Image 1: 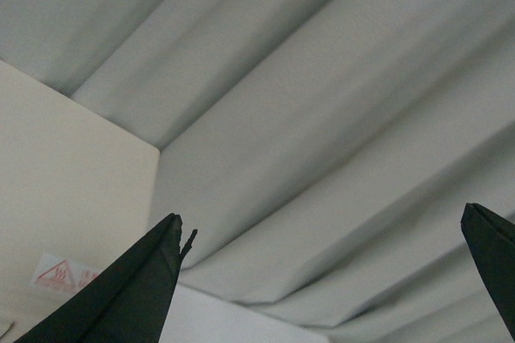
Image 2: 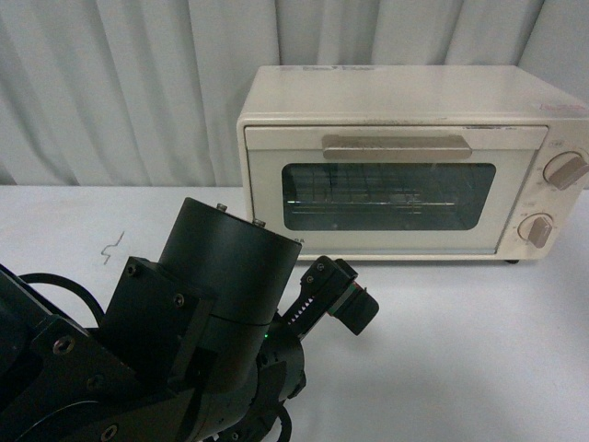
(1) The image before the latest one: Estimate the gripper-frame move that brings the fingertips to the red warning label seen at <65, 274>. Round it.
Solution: Estimate: 14 centimeters to the left, 11 centimeters down and 7 centimeters forward.
